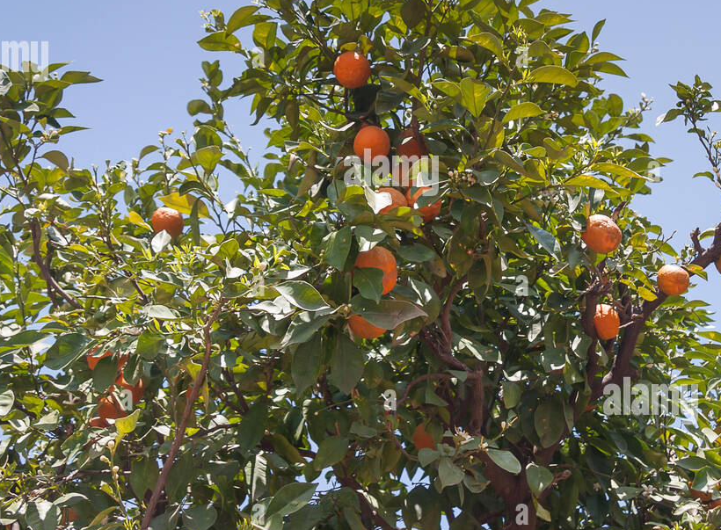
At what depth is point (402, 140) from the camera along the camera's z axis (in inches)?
106

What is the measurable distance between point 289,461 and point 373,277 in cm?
88

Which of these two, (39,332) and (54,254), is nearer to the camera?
(39,332)

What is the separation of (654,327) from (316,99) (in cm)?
152

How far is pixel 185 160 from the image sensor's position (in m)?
2.86

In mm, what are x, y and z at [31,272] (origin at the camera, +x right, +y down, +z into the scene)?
(-1312, 28, 3284)

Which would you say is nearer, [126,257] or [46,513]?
[46,513]

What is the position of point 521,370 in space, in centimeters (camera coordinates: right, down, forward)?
(57, 37, 287)

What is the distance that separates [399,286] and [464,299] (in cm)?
84

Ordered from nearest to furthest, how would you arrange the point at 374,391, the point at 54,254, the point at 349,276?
the point at 349,276 < the point at 374,391 < the point at 54,254

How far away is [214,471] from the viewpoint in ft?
8.09

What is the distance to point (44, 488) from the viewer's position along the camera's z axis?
235cm

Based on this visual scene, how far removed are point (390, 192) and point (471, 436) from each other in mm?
841

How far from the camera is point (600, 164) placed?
2.33 metres

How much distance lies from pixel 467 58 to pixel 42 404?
179 centimetres

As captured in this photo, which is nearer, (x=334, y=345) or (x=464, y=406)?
(x=334, y=345)

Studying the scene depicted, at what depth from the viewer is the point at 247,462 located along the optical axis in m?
2.53

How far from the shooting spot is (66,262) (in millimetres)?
2793

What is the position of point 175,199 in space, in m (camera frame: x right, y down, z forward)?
(-0.57, -0.20, 2.52)

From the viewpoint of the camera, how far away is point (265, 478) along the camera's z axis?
7.95ft

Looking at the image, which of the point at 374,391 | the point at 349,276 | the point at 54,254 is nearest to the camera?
the point at 349,276

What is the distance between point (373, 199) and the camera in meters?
1.92

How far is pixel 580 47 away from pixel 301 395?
159 centimetres
